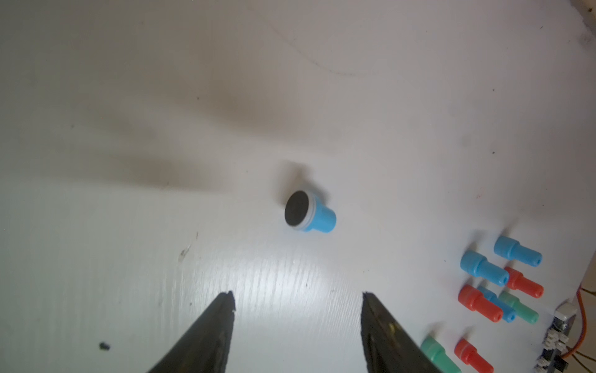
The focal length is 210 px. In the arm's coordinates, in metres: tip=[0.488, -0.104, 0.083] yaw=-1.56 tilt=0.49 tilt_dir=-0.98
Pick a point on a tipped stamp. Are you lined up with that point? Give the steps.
Tipped stamp: at (314, 216)
Going straight down, the gripper lands at: (261, 243)
Offset right in the image ≈ 0.028 m
Offset up in the image ≈ 0.024 m
Image right, in the arm's axes = (cos(yaw), sin(yaw)) = (cos(-1.56), sin(-1.56)) = (0.011, -1.000)
Image up, in the arm's axes = (-sin(yaw), cos(yaw)) = (1.000, 0.011)
Move = offset right × image right + offset up × image up = 0.028 × (0.011, -1.000) + 0.024 × (1.000, 0.011) = (0.024, -0.028) m
Goal = tip + move = (0.488, -0.104) + (0.024, -0.028) = (0.512, -0.132) m
Distance to move = √(0.024² + (-0.028)²) = 0.037 m
Lined up (within 0.02 m)? 0.037 ≥ 0.02, so no
